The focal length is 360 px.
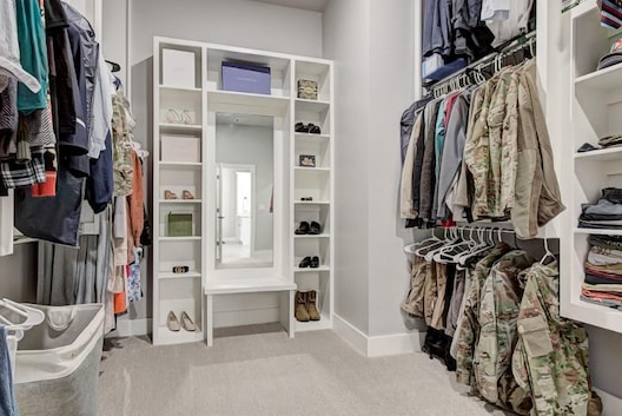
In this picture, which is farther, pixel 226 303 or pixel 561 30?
pixel 226 303

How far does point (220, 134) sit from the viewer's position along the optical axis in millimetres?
3182

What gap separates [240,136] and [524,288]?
243 centimetres

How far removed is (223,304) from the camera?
10.5 ft

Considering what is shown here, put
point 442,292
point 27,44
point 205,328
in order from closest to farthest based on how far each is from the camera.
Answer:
point 27,44 < point 442,292 < point 205,328

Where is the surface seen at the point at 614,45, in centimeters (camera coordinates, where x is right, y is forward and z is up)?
(135, 170, 73)

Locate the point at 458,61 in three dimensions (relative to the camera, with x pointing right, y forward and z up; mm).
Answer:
(959, 2423, 949)

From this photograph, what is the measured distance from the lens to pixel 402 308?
2.69 metres

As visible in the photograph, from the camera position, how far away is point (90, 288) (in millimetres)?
2057

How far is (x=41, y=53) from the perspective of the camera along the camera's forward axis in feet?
3.36

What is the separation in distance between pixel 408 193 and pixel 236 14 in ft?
7.47

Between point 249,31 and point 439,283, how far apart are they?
2.71m

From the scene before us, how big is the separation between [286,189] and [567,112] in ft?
6.70

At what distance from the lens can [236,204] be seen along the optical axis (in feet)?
10.6

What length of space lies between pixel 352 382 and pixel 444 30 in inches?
89.7

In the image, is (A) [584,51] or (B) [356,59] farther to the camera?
(B) [356,59]

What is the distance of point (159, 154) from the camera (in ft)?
9.49

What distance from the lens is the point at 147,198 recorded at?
3.02 metres

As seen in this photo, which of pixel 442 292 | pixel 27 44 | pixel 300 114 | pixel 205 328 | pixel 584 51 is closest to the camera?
pixel 27 44

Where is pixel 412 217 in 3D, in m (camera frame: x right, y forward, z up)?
(0.68, 2.48, -0.06)

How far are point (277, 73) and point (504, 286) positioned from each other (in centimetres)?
258

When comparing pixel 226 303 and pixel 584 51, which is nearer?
pixel 584 51

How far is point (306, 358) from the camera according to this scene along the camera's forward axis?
251 centimetres
